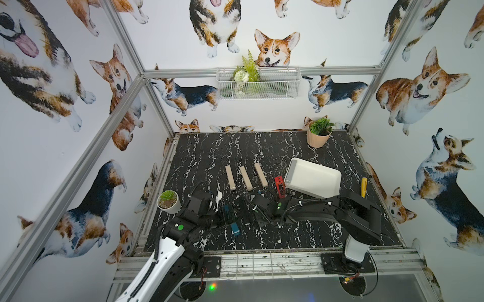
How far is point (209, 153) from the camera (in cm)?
113.7
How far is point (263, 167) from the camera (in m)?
1.067
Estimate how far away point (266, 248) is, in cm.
80.0
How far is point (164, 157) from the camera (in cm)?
117.6
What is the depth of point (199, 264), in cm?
65.5
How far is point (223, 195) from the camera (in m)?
0.957
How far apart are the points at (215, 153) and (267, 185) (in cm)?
38.4
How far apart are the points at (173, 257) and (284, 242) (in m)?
0.485
